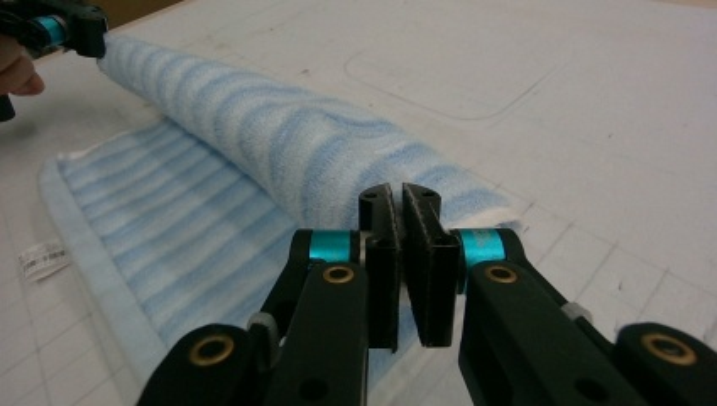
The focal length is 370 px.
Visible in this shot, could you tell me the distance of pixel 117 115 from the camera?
30.5 centimetres

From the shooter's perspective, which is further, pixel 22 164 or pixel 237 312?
pixel 22 164

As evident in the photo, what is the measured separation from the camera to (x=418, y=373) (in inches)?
5.38

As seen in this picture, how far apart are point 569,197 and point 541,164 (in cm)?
2.5

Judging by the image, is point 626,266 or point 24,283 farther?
point 24,283

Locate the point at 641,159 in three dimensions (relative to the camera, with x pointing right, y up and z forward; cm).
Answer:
(14.8, 2.2, 19.0)

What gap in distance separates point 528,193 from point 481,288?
0.138m

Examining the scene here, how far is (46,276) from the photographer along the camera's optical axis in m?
0.195

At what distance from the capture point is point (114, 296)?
17.9 cm

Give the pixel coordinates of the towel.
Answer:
(279, 137)

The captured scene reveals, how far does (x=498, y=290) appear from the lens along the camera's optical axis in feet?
0.210

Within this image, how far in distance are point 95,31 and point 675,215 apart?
0.328m

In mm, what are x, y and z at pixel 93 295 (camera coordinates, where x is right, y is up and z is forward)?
(-131, -46, 181)

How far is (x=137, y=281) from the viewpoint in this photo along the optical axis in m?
0.184

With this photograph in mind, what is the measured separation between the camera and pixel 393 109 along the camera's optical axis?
0.253 meters

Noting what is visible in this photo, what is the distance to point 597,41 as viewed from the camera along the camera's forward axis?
275 millimetres

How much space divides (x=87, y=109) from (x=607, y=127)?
40.2 centimetres
